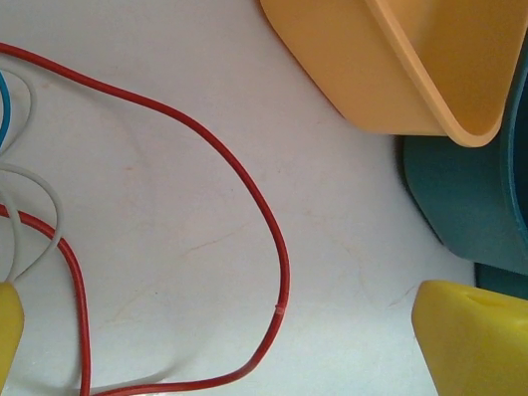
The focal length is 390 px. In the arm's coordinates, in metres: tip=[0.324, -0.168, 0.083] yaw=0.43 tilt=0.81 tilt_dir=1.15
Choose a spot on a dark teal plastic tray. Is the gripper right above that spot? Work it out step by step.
Dark teal plastic tray: at (469, 191)
Where the gripper would land: (106, 258)
Error right in the image ≈ 0.196 m
Error up in the image ≈ 0.019 m
Image right, in the arm's axes = (cos(yaw), sin(yaw)) = (cos(0.43), sin(0.43)) = (0.909, 0.417)
Image up, in the arm's axes = (-sin(yaw), cos(yaw)) = (-0.417, 0.909)
Move = error right × image right + error up × image up = 0.196 × (0.909, 0.417) + 0.019 × (-0.417, 0.909) = (0.170, 0.099) m
Target = tip + move = (0.324, -0.168) + (0.170, 0.099) = (0.494, -0.069) m
Distance to move = √(0.170² + 0.099²) = 0.197 m
Lined up (within 0.02 m)? 0.197 ≥ 0.02, so no
